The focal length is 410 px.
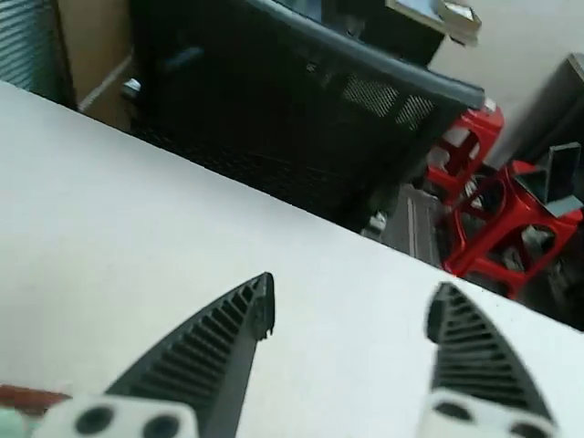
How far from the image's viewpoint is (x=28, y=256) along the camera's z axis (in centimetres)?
34.6

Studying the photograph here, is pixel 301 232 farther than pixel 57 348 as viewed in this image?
Yes

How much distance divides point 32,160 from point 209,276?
213 mm

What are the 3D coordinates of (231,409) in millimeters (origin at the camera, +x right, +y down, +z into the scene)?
(-16, 43, 94)

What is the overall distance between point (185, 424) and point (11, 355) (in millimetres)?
296

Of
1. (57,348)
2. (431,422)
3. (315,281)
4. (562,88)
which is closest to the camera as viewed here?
(431,422)

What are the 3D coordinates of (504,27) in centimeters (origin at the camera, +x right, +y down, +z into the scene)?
(82.7, -78.1, 168.2)

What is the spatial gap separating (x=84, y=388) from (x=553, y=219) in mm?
1579

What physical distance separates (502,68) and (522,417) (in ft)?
6.651

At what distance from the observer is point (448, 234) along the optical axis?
1.821 metres

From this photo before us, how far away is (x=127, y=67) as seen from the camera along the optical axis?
1277 millimetres

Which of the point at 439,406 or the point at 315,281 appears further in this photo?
the point at 315,281

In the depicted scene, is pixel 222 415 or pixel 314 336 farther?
pixel 314 336

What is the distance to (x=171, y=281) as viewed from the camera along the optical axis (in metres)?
0.379

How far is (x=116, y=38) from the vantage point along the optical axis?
3.785 feet

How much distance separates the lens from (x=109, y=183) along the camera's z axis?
1.403 ft

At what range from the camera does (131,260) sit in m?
0.378

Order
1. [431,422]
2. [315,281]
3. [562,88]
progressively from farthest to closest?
1. [562,88]
2. [315,281]
3. [431,422]

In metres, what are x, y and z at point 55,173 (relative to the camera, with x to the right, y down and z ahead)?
(-0.245, -0.045, 0.412)

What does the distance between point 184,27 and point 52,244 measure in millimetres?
272

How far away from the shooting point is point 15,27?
860 millimetres

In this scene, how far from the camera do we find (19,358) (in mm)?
293

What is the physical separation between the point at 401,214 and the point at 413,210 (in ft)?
0.294
